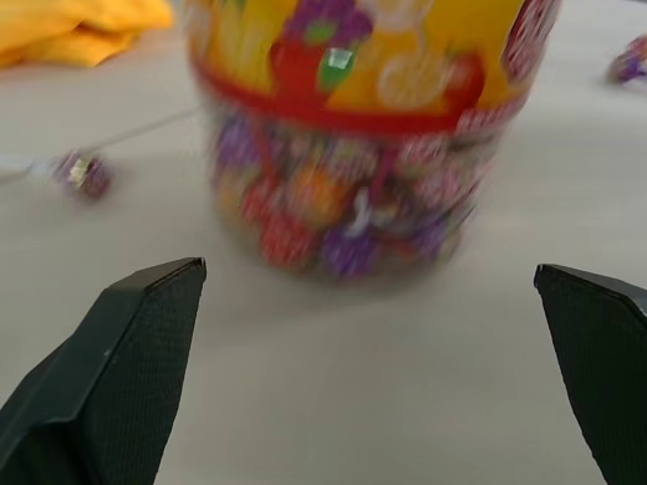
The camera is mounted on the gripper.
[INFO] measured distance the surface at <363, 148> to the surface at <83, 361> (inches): 5
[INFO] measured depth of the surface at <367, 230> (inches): 8
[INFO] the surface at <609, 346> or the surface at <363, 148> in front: surface at <609, 346>
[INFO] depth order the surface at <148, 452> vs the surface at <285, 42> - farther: surface at <285, 42>
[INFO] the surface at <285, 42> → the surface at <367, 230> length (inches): 3
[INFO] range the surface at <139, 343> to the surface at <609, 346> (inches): 3
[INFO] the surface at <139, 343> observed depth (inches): 3
